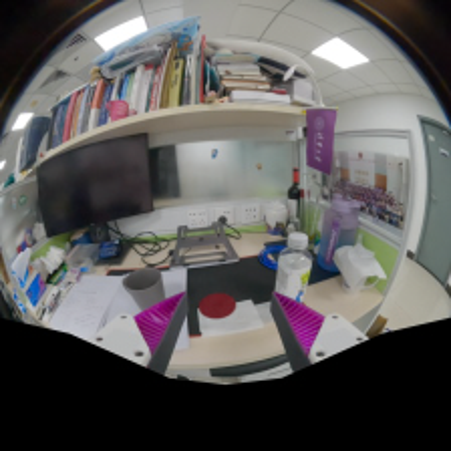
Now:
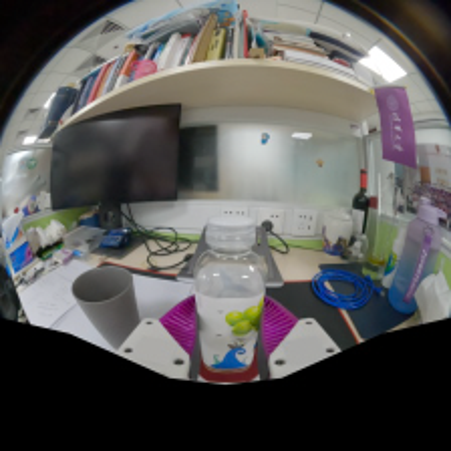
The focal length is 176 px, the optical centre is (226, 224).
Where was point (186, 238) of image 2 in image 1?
[163, 238]
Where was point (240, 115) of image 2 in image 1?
[194, 136]
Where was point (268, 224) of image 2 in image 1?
[223, 218]
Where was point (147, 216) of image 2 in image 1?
[130, 226]
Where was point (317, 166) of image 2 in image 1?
[257, 169]
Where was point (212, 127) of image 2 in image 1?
[172, 147]
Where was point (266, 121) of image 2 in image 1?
[215, 139]
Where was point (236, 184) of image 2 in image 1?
[195, 191]
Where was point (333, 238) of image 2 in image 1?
[272, 223]
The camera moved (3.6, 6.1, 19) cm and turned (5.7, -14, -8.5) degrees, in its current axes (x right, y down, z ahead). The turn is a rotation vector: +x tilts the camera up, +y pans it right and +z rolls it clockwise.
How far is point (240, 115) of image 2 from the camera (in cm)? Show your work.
Same point in image 1: (194, 136)
Lens distortion: too large to triangulate
Estimated depth ≈ 50.0 cm
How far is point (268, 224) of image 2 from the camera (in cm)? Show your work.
Same point in image 1: (223, 218)
Lens distortion: small
With the camera's turn undone = (223, 218) rotated by (-5.7, 14, 8.5) degrees = (266, 239)
Parallax in y = 239 - 224 = 15 px
Pixels from centre = 239 - 224 = 15 px
Depth = (focal length × move down - pixels from centre × move ahead) / parallax = (176 × 6.1 - 15 × 19) / 15 = (1073.6 - 285) / 15 = 788.6 / 15 = 52.6 cm
